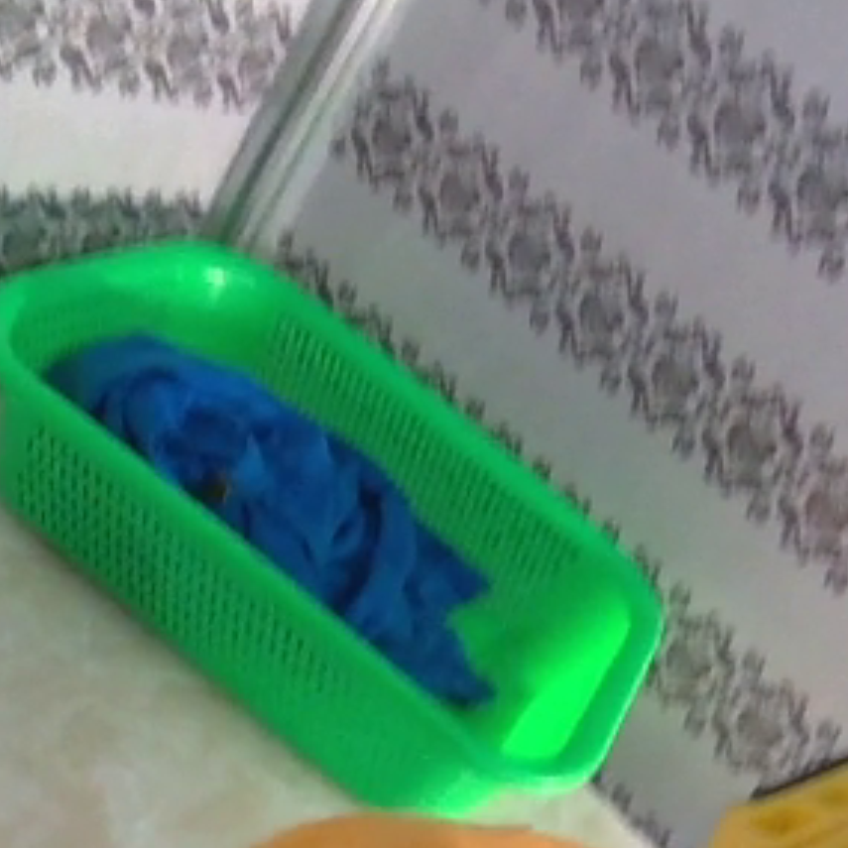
**Suppose the left side of the image were blacked out. Would the part of the basket at (563, 626) be hidden?**
no

**If this photo were printed on thin paper, held up to a light and viewed from the back, on which side would the basket at (563, 626) be: left or right?**
left

